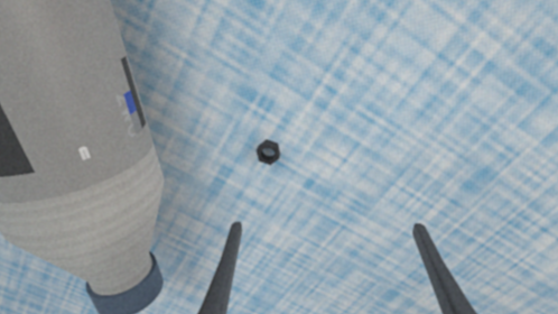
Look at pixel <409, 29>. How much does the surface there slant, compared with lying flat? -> About 0 degrees.
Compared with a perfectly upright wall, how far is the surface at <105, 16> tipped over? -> About 8 degrees.
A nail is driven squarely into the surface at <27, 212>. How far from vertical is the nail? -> About 5 degrees.
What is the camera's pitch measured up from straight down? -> About 28 degrees.
